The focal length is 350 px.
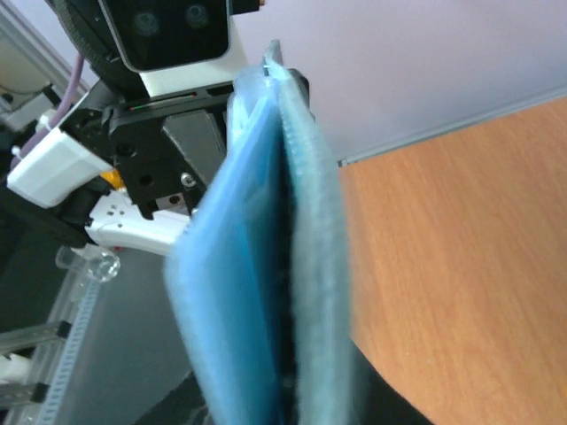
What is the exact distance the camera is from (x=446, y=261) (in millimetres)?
475

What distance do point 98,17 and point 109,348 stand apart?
594mm

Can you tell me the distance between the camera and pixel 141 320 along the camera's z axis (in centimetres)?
63.2

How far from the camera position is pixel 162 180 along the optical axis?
0.17m

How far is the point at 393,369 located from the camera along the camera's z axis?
42.1 centimetres

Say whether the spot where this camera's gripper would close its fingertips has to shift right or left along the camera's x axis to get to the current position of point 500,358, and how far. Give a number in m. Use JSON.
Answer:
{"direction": "right", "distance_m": 0.245}

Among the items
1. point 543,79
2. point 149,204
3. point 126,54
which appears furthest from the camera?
point 543,79

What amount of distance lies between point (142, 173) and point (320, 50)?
487 mm

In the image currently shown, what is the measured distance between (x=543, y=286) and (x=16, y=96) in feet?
3.06

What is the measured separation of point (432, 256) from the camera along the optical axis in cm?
48.7

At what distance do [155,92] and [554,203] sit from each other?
0.52 meters

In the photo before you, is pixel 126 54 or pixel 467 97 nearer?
pixel 126 54

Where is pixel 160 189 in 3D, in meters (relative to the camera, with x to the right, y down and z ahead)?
(-0.060, -0.011, 0.175)

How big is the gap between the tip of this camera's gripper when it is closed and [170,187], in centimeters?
10.8

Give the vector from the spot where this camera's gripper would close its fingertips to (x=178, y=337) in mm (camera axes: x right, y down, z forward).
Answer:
(-171, 178, 480)

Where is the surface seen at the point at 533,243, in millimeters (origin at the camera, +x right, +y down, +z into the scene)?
(325, 43, 443)

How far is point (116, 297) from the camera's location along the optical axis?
0.69 meters

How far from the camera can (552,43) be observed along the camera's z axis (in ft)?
1.84

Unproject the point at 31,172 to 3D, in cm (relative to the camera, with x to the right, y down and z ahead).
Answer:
(-26.0, -3.9, 35.8)

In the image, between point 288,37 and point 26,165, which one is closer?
point 26,165

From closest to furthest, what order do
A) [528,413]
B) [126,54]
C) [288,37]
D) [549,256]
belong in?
[126,54]
[528,413]
[549,256]
[288,37]

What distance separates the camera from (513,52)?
570mm

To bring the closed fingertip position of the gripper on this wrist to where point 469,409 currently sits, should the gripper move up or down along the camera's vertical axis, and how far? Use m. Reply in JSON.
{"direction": "down", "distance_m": 0.180}

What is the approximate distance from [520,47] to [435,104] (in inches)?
5.89

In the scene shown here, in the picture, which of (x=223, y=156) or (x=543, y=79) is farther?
(x=543, y=79)

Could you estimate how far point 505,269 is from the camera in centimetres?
43.8
